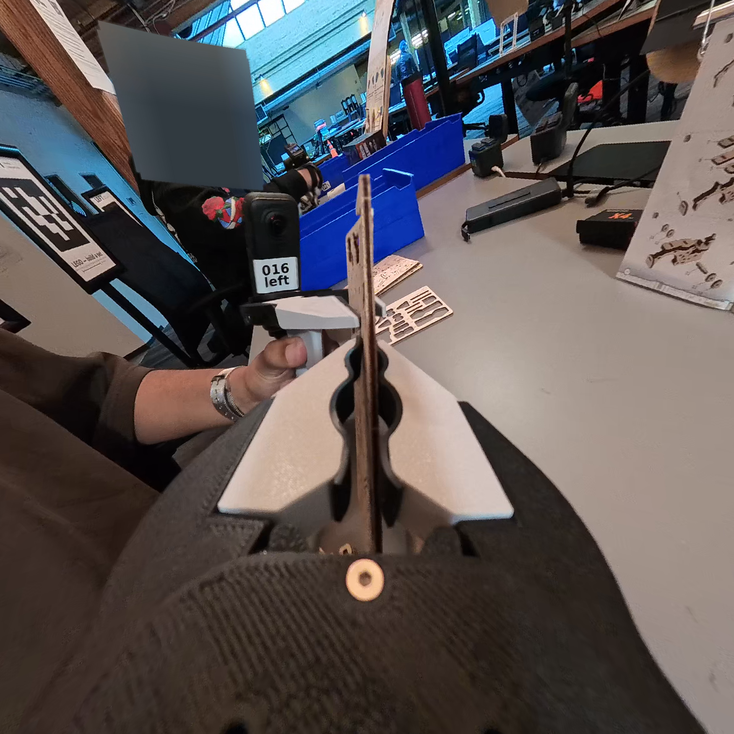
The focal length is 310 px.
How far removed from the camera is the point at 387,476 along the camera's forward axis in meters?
0.074

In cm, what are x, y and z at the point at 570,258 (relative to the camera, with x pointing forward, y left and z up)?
(34.1, -22.6, 12.0)

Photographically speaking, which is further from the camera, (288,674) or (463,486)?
(463,486)

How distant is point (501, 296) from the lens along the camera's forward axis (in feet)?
1.142

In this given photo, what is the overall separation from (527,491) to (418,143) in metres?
0.865

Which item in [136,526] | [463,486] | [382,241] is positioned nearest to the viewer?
[463,486]

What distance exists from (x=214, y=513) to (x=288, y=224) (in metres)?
0.250

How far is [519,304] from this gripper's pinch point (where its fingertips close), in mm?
240

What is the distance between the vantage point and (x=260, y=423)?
0.280 feet

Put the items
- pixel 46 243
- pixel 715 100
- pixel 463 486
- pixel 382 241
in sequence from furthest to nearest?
1. pixel 46 243
2. pixel 382 241
3. pixel 715 100
4. pixel 463 486

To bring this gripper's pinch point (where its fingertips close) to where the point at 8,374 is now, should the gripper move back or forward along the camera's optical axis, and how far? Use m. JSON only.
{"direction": "forward", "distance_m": 0.131}

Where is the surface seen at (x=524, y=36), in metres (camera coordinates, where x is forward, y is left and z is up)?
(2.071, -1.058, 2.222)

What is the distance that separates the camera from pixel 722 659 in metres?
0.122

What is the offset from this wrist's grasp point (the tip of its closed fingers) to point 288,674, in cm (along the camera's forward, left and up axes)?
(-11.2, 1.0, -5.5)

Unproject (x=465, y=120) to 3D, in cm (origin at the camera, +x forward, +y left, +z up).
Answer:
(396.4, -126.2, 317.7)

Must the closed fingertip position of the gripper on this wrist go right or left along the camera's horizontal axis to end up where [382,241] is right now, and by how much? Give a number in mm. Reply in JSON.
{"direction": "right", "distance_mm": 29}

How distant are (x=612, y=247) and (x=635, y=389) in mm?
194

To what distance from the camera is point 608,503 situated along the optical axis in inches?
6.77

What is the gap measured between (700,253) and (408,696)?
1.089 ft

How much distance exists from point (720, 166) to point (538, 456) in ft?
0.764

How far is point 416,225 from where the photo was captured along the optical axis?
552 mm

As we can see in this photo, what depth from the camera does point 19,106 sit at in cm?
354.5

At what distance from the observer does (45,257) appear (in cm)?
307.1

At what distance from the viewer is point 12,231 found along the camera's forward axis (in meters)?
2.899

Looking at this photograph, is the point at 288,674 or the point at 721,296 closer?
the point at 288,674

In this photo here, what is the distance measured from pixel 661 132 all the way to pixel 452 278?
15.70 inches

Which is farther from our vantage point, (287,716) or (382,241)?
(382,241)
